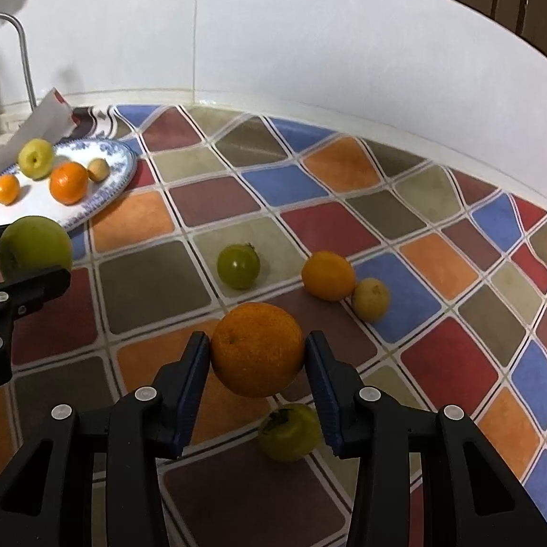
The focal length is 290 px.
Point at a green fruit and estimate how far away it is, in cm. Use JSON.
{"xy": [291, 431], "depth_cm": 11.0}
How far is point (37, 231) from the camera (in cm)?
12.6
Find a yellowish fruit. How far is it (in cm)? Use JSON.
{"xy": [370, 300], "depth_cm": 16.6}
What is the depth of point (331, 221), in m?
0.250
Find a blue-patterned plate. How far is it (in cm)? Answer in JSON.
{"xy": [34, 201], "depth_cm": 24.0}
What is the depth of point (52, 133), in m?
0.322
